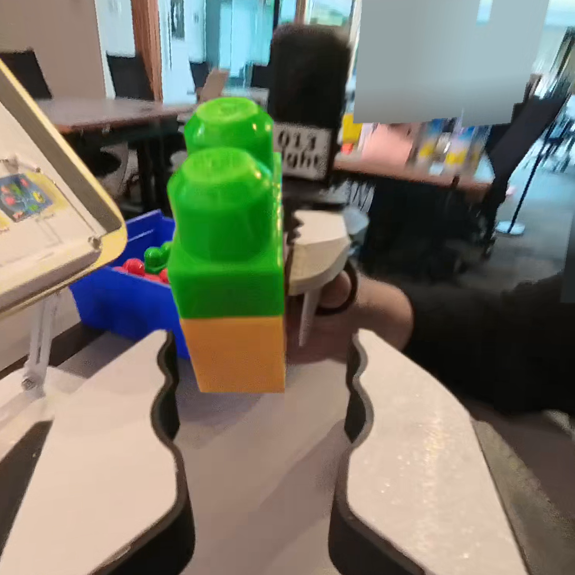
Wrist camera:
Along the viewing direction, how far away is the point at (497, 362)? The camera is 414 mm from the point at (497, 362).
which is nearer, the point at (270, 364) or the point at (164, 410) the point at (164, 410)
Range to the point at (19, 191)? 344 mm.
